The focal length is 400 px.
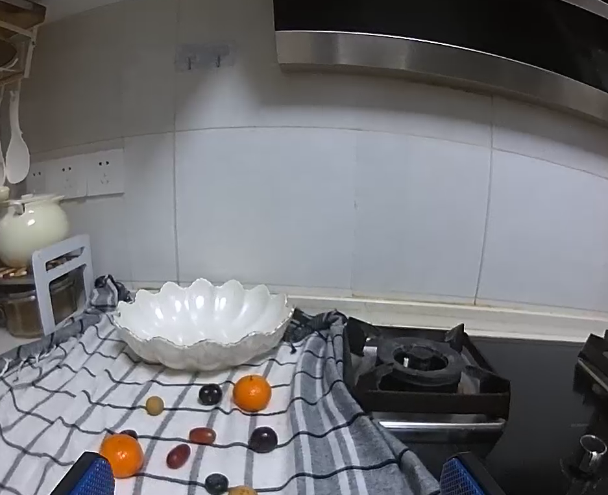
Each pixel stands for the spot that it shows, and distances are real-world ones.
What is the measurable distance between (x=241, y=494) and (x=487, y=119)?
0.720 meters

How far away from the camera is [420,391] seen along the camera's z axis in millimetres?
445

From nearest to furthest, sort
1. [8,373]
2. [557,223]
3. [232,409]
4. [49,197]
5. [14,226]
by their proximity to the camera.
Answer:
[232,409] < [8,373] < [14,226] < [49,197] < [557,223]

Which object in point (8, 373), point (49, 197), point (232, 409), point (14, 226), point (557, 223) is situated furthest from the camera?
point (557, 223)

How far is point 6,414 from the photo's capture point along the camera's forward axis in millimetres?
373

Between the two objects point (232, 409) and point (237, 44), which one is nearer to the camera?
point (232, 409)

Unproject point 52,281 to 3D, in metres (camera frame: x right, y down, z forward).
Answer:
(-0.451, 0.041, 0.622)

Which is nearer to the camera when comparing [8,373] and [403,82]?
[8,373]

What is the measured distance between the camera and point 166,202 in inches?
28.79

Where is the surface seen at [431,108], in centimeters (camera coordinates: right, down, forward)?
(23.0, -26.1, 67.9)

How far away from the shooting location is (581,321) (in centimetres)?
71.5

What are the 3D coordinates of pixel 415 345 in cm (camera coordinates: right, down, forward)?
(15.8, 13.3, 53.6)

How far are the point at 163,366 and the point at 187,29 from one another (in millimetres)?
611

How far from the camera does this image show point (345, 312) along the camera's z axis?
0.743 m

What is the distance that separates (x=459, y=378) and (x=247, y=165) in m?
0.499

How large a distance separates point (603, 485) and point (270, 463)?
376 mm

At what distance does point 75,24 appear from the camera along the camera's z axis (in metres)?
0.659

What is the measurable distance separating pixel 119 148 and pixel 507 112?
740 millimetres

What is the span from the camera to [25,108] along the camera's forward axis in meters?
0.695

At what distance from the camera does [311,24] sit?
0.548m

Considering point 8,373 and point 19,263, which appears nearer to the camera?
point 8,373

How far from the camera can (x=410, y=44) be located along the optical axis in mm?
554

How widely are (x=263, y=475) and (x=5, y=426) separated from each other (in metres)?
0.329
